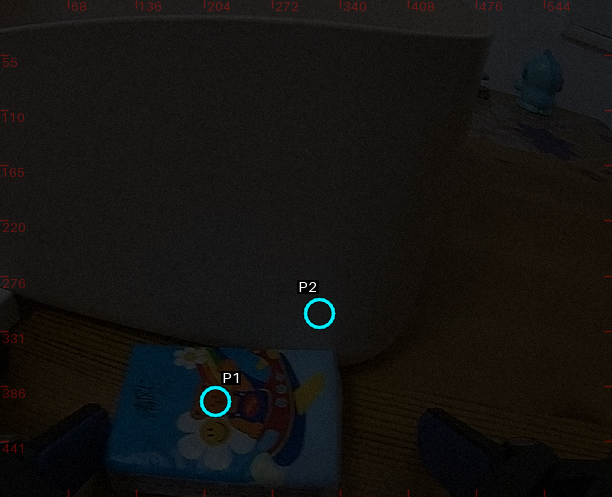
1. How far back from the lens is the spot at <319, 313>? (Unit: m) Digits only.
0.150
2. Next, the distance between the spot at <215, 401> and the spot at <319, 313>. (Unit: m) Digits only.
0.043
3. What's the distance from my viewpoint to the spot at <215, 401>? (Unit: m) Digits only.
0.124
